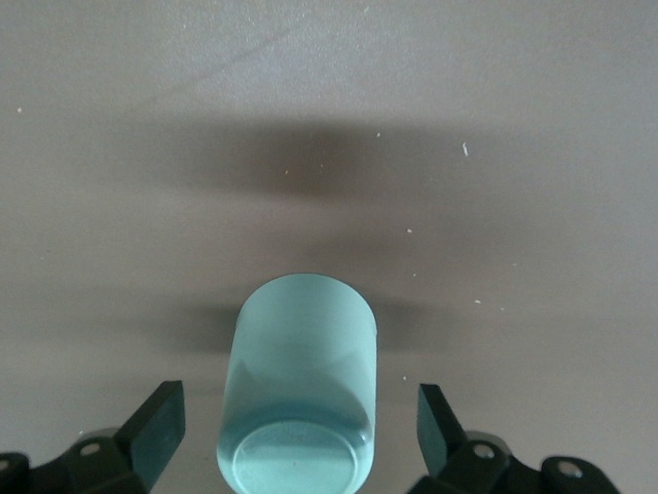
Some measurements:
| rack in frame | no |
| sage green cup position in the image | (x=301, y=396) |
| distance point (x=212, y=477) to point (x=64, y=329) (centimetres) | 13 |
